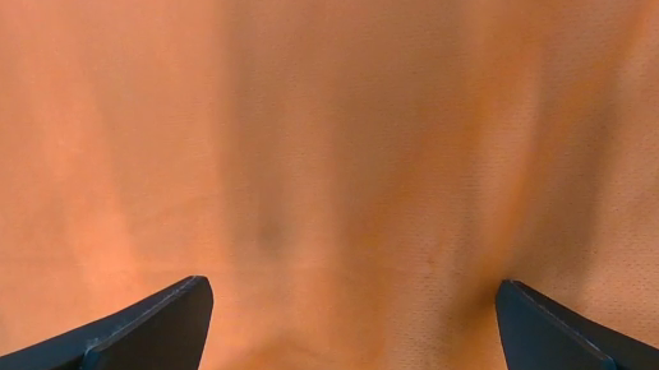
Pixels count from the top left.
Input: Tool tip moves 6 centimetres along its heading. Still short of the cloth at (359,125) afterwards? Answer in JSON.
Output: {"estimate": false}
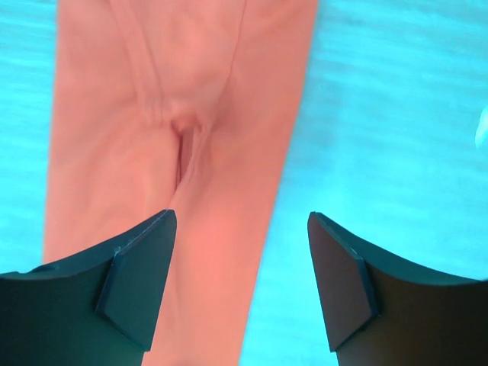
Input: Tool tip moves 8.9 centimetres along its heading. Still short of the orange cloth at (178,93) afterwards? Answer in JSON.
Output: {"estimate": true}
